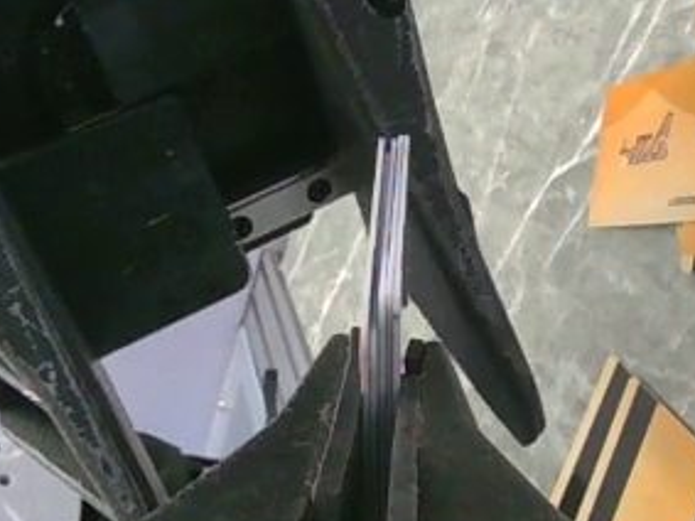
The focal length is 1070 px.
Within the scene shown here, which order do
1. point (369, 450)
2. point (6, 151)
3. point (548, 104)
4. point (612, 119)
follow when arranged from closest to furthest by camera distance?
point (369, 450)
point (6, 151)
point (612, 119)
point (548, 104)

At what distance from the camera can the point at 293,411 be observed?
0.113 metres

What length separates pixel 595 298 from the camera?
38.3 cm

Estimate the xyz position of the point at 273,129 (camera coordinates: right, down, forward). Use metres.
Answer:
(-0.014, -0.026, 0.215)

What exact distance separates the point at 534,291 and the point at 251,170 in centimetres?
23.4

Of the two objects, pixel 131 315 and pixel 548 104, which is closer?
pixel 131 315

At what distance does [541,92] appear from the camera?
447 mm

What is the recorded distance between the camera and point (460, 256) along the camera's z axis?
179 millimetres

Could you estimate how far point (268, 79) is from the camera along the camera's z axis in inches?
8.26

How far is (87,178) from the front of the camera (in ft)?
0.639

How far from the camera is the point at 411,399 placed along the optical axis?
0.116 m

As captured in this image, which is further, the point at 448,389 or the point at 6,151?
the point at 6,151

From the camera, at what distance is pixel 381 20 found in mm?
188

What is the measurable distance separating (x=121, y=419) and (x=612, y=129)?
0.853ft

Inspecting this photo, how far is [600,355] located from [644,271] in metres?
0.037

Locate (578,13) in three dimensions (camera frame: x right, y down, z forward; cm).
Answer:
(9.5, -10.1, 42.6)

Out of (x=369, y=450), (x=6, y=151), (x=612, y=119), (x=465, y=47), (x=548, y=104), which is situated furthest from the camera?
(x=465, y=47)

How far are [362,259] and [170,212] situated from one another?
43.6 centimetres

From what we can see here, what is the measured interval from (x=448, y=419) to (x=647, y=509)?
0.806 ft

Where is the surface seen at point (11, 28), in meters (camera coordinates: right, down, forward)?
(-0.059, -0.041, 0.191)

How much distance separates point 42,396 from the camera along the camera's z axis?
0.173 meters

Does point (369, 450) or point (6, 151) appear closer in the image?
point (369, 450)
